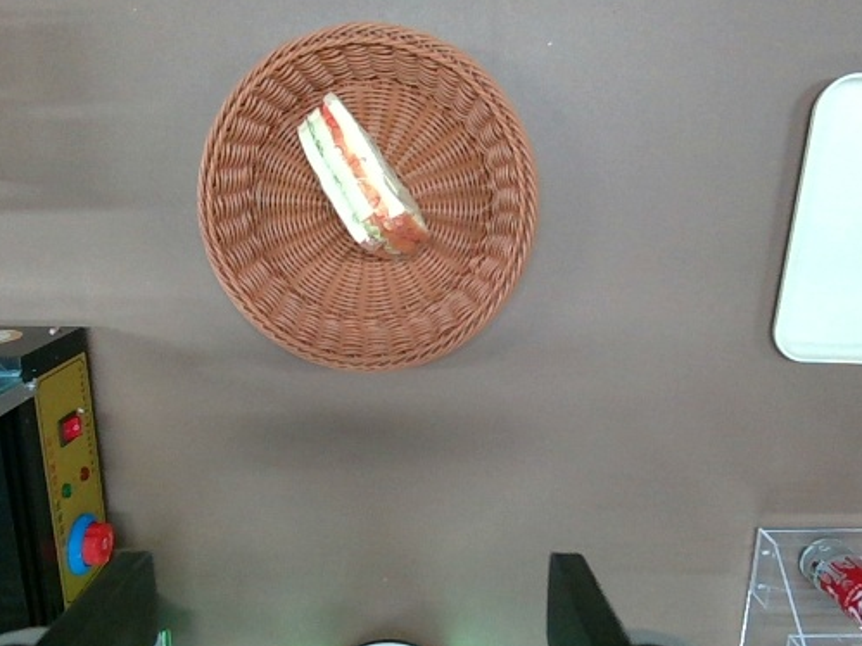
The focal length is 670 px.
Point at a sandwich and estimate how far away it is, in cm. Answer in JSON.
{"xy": [373, 202], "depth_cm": 51.1}
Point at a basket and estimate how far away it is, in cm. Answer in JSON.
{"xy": [342, 306], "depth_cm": 64.1}
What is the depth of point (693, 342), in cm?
66.0
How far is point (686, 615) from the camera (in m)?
0.739
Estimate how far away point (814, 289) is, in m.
0.642
